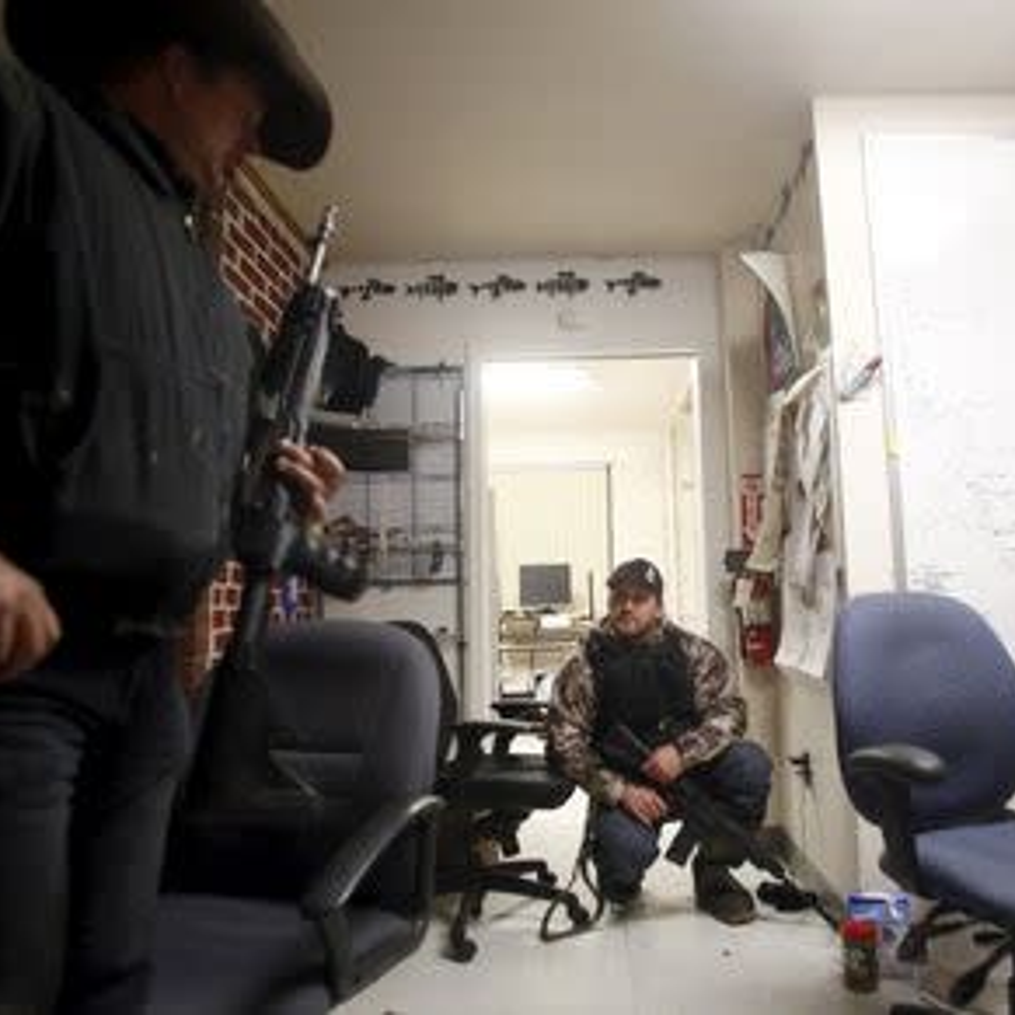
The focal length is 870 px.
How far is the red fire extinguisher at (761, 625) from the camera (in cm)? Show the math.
Opposite edges: (758, 572), (758, 667)
True size ~ 36.3 cm
Size in pixels = 667 - 572 = 95 px
Distance from the camera = focal length * true size / size in pixels = 870 * 36.3 / 95 = 332.4 cm
